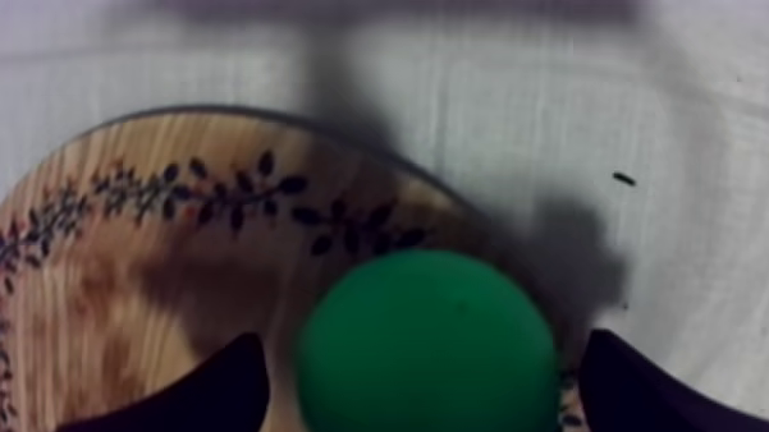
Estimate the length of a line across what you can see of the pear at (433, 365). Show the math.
True span: about 5.8 cm
Opposite edges: (297, 365), (557, 365)
Apparent span = 557 - 297 = 260 px
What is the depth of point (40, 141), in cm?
13.5
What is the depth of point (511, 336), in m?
0.100
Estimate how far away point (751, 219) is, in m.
0.157
